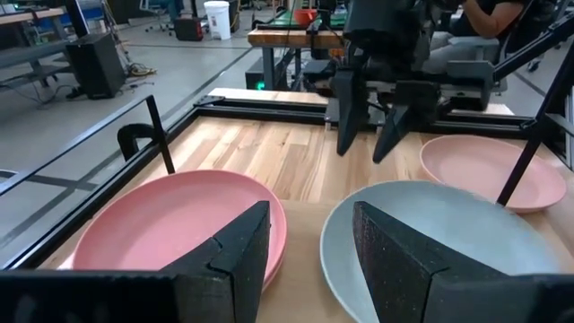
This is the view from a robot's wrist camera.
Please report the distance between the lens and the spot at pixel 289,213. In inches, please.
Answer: 14.1 in.
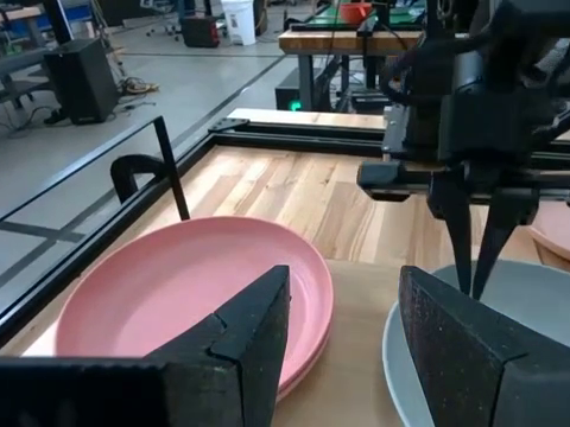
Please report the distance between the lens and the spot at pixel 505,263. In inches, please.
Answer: 12.7 in.
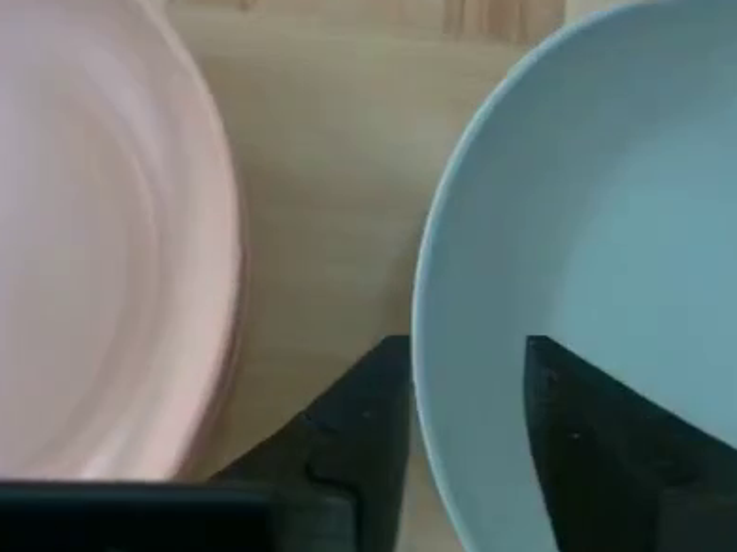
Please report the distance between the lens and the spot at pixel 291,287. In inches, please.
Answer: 7.5 in.
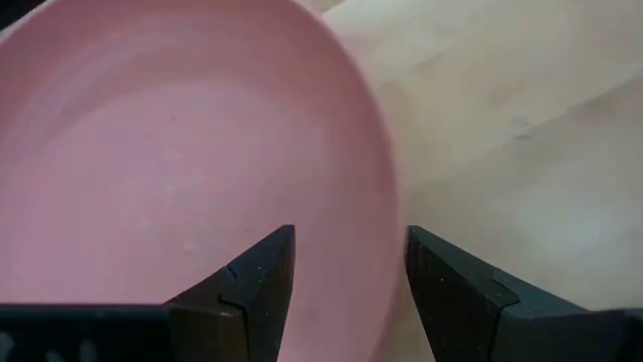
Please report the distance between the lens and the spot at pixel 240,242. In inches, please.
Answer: 5.5 in.
